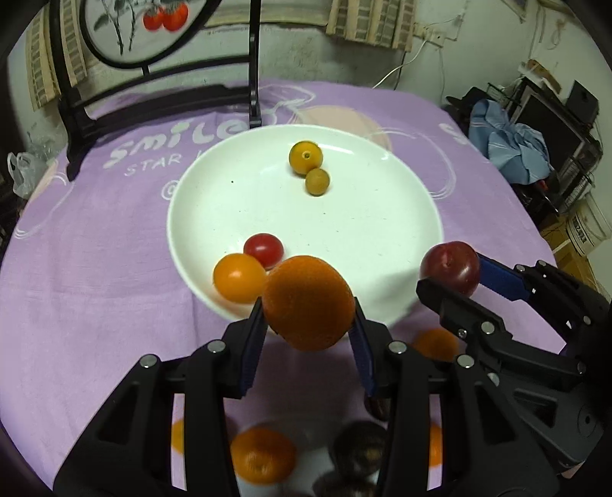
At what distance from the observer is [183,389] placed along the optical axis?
0.06 m

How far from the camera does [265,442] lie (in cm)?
10.2

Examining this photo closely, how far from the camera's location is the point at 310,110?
34.4cm

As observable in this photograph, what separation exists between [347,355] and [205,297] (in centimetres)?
11.2

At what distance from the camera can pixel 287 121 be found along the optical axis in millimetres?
331

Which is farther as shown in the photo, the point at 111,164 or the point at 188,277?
the point at 111,164

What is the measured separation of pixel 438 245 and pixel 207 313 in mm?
170

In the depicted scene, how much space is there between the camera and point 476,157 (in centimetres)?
34.2

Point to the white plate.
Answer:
[383, 237]

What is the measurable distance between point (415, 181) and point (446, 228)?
0.218 feet

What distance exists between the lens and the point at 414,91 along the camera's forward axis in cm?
90.1

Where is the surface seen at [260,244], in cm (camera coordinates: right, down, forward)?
(-3.3, 0.1, 17.1)

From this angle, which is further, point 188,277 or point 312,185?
point 312,185

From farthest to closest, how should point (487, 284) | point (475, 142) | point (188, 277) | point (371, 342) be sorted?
point (475, 142), point (188, 277), point (487, 284), point (371, 342)

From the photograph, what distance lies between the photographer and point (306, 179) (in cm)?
23.2

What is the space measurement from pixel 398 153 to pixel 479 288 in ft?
0.69

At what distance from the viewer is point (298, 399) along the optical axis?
14.1 centimetres

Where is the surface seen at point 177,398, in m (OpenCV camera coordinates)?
(-0.094, 0.114, 0.125)
